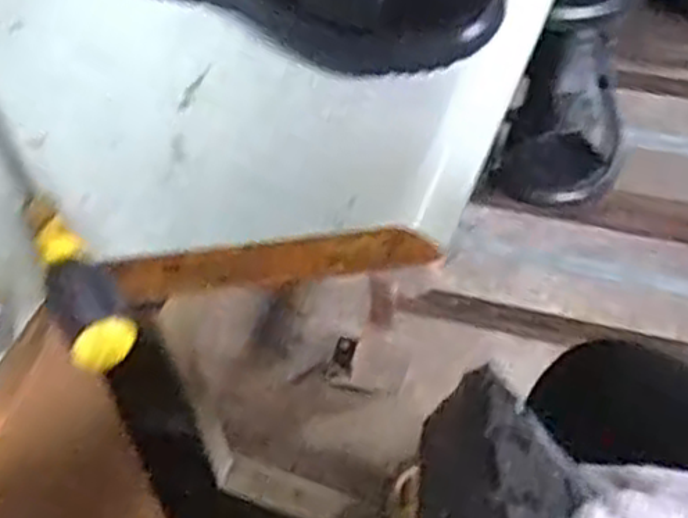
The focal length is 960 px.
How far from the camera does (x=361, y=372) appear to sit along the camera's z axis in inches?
49.45

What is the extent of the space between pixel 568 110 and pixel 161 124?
0.50m

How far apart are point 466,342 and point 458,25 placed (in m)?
0.78

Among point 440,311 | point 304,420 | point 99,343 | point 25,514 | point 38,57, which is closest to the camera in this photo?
point 99,343

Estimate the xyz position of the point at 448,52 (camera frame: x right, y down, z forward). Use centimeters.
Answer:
(5.5, -10.9, 50.0)

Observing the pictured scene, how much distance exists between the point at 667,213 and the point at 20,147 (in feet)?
2.08

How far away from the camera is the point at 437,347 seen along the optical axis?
124.4 cm

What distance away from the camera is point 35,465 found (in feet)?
3.02

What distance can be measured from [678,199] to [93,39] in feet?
1.92

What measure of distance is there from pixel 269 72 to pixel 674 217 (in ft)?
1.74

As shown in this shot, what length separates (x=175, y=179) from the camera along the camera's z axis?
0.51 meters

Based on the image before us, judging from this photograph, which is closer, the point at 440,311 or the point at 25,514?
the point at 25,514

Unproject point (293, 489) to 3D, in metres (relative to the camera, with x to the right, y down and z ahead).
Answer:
(-0.060, 0.276, 1.170)

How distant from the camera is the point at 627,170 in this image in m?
0.93

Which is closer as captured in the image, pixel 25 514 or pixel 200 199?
pixel 200 199

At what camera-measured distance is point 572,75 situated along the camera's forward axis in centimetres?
91.9

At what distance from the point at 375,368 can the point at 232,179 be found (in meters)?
0.77

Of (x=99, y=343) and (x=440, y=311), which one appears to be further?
(x=440, y=311)

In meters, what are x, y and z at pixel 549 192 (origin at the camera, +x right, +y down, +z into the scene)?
(0.196, -0.063, 0.905)

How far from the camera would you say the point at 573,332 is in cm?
116.1

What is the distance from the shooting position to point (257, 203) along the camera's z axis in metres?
0.52

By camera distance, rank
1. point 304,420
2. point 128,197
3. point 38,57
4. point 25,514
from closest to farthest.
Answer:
point 128,197
point 38,57
point 25,514
point 304,420

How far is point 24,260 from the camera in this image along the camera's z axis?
47.4 cm
